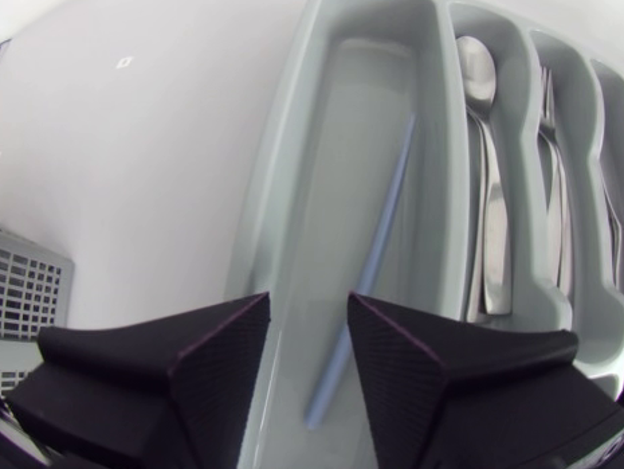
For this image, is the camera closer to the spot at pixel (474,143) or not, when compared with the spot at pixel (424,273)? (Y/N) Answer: N.
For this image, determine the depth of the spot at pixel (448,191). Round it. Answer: Approximately 5 in.
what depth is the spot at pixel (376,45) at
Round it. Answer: Approximately 8 in.
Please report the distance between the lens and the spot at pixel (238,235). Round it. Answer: Approximately 5 in.
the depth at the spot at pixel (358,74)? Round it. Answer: Approximately 8 in.
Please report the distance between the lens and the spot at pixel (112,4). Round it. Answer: Approximately 11 in.
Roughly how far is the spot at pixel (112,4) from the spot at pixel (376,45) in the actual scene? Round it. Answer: Approximately 17 in.
